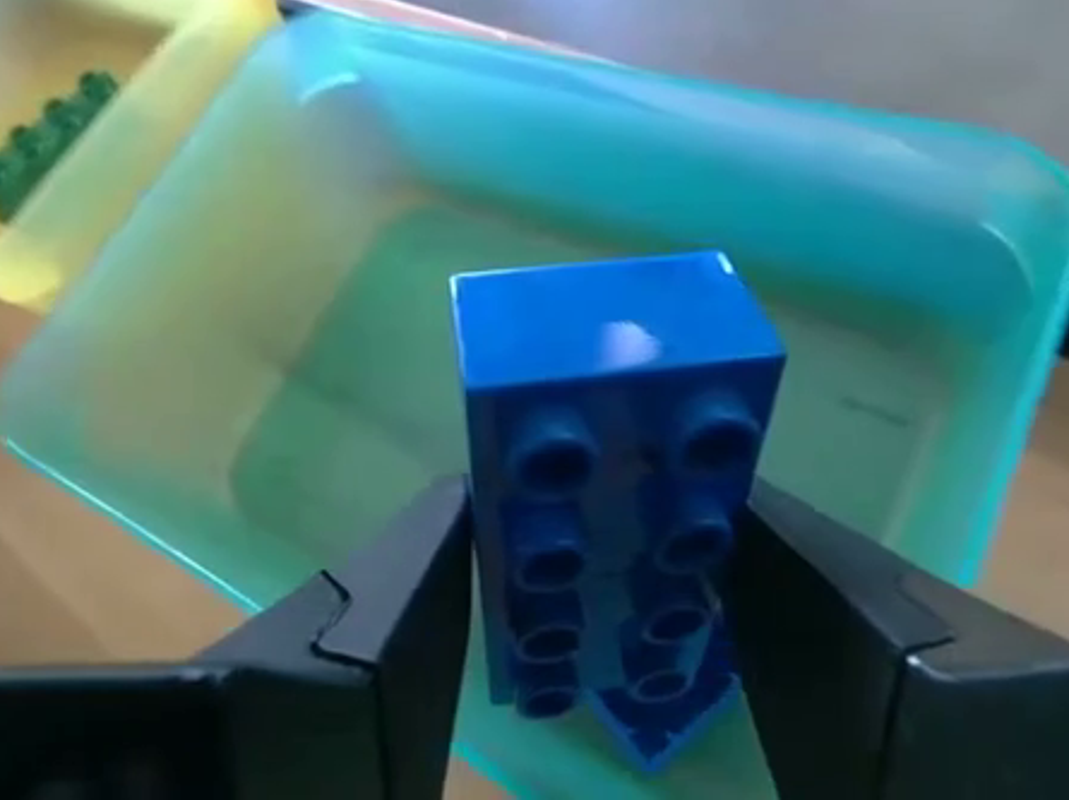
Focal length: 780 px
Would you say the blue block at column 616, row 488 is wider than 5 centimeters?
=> Nope
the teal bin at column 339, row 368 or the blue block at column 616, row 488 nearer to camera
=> The blue block
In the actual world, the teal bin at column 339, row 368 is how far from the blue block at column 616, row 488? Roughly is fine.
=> About 16 centimeters
